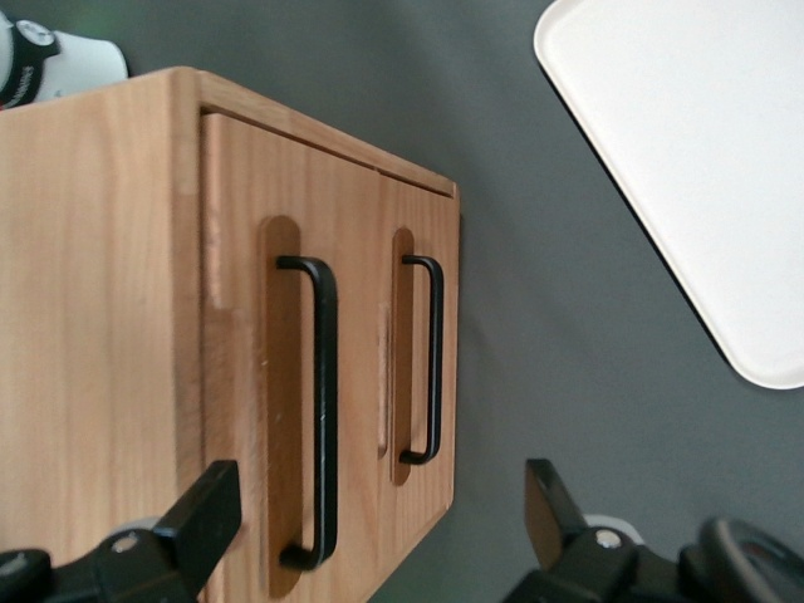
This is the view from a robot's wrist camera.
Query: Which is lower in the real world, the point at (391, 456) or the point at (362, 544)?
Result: point at (391, 456)
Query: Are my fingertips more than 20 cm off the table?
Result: yes
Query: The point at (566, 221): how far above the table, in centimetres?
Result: 0.0
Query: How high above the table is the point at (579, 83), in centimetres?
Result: 0.0
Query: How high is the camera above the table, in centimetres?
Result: 47.3
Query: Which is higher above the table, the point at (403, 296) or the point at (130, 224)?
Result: point at (130, 224)
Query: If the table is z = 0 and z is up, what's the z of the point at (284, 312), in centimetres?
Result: 27.8
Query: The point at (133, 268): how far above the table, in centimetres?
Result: 33.8
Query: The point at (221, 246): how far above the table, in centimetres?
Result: 31.6
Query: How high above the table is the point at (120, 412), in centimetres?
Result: 33.9
